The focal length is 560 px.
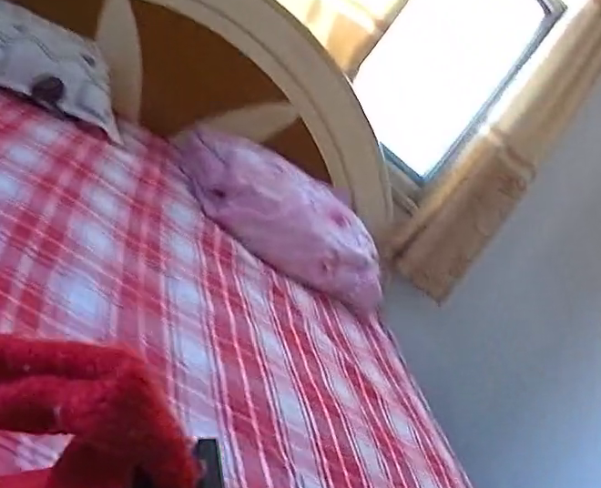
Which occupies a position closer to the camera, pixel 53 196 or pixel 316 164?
pixel 53 196

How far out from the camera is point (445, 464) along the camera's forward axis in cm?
102.9

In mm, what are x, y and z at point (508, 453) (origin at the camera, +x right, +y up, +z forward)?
(780, -712, 1816)

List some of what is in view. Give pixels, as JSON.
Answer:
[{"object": "red sleeve", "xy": [59, 395]}]

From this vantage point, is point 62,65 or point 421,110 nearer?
point 62,65

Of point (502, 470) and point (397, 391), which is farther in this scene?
point (502, 470)

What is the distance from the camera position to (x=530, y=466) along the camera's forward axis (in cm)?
171.1

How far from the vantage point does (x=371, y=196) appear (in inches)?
73.06

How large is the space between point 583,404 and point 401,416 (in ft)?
3.314

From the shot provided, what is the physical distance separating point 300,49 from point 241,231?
0.686 metres

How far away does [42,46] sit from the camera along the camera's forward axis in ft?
3.567

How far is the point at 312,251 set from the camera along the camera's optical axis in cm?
135.0

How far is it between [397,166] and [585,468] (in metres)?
1.208

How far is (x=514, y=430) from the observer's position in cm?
185.6

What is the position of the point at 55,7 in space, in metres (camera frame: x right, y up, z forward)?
(-0.667, 0.710, 1.408)

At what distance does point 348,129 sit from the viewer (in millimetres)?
1750

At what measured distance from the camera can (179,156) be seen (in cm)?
153.2

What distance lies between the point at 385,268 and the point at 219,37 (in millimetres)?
933
